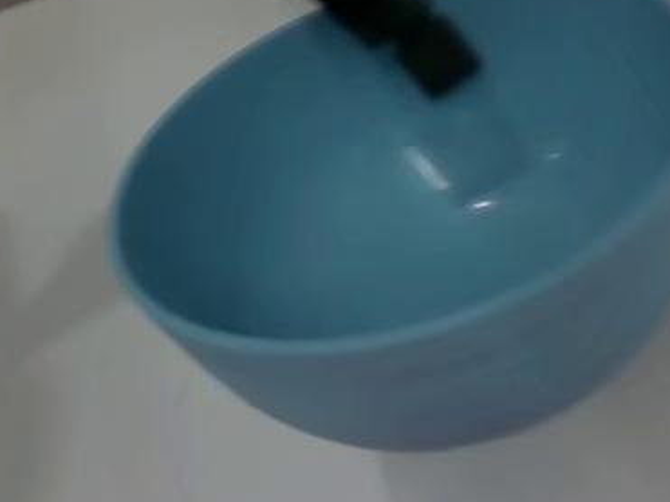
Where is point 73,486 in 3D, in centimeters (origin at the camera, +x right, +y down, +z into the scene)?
(-9.3, 8.4, 39.2)

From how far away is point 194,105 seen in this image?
336 millimetres

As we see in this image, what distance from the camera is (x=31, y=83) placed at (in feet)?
1.963

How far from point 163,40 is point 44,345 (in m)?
0.213

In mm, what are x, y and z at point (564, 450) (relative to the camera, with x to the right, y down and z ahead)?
(71, 62, 338)

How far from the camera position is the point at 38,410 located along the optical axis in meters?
0.422

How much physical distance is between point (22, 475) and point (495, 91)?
0.719ft

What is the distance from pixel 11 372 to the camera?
441mm

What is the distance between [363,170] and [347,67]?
0.111ft

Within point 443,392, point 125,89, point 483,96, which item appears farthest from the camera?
point 125,89

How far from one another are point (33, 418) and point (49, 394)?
0.036 ft

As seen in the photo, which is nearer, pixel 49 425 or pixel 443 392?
pixel 443 392

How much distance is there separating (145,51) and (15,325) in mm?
193

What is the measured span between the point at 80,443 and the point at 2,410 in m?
0.043

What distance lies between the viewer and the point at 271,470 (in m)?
0.369

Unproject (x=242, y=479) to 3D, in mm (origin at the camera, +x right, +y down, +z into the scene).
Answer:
(-31, 77, 370)

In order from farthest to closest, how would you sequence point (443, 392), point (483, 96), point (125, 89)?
1. point (125, 89)
2. point (483, 96)
3. point (443, 392)

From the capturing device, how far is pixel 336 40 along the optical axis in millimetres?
352

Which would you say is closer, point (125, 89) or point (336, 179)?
point (336, 179)

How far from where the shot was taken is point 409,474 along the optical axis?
0.351m

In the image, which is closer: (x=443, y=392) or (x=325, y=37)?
(x=443, y=392)

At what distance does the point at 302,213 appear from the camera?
13.73 inches

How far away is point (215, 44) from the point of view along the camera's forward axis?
0.573 metres
